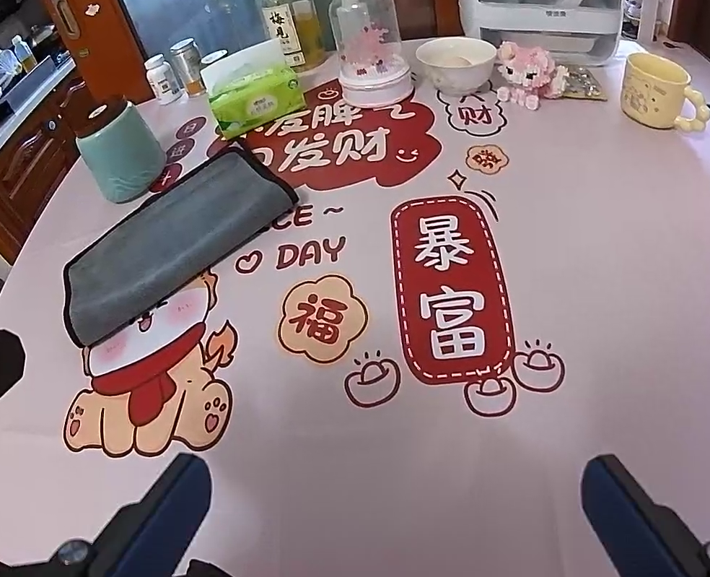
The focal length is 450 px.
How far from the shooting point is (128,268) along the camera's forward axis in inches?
18.73

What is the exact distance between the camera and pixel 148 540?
0.252 ft

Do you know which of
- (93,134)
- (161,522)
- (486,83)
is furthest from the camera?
(486,83)

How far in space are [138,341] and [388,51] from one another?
0.49 meters

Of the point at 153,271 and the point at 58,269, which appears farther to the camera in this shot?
the point at 58,269

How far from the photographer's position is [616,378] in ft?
0.99

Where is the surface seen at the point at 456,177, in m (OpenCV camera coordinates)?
(0.111, -0.126, 0.474)

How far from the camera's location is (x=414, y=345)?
14.08 inches

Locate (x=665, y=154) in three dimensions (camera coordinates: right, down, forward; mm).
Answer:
(391, -184, 446)

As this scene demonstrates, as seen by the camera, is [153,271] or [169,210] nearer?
[153,271]

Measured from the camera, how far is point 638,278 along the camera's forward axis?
35.0 centimetres

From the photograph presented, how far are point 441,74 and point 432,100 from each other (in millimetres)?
48

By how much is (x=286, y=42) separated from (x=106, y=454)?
0.67m

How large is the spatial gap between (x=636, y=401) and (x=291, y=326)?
0.993ft

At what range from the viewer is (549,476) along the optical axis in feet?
0.89

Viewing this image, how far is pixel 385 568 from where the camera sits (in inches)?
10.16

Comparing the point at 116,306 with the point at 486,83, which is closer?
the point at 116,306

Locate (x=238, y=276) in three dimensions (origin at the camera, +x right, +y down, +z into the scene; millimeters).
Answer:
(-120, -13, 445)

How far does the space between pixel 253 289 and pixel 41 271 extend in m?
0.41

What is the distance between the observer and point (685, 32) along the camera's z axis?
6.897ft

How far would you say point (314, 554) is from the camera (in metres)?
0.27

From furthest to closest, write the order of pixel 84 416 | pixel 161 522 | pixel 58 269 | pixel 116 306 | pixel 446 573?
pixel 58 269
pixel 116 306
pixel 84 416
pixel 446 573
pixel 161 522

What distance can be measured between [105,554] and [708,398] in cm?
39.8
